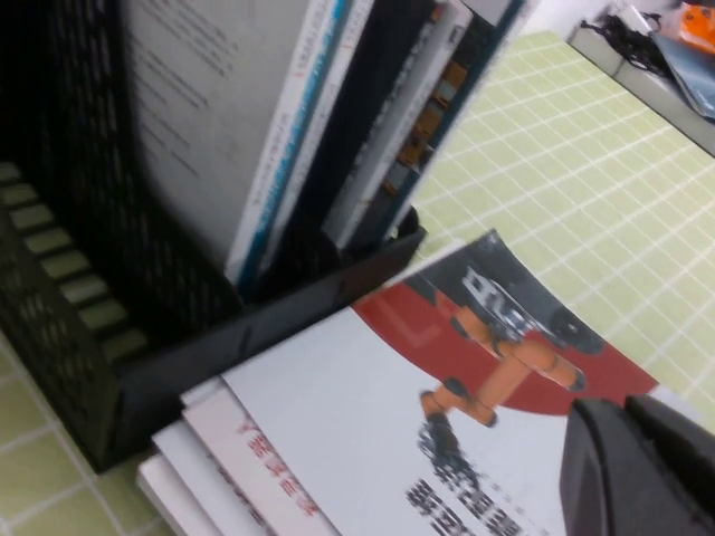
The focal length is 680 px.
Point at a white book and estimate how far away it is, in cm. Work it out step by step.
Position in the image: (162, 486)
Edges: (161, 515), (190, 493)
Size in pixels = √((190 − 161)² + (515 − 493)²) = 36 px
Real size ≈ 2.0 cm
Distance = focal length × real size / size in pixels = 680 × 2.0 / 36 = 37.8 cm
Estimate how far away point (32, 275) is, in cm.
36.1
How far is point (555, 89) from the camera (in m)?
0.930
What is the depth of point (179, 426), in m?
0.380
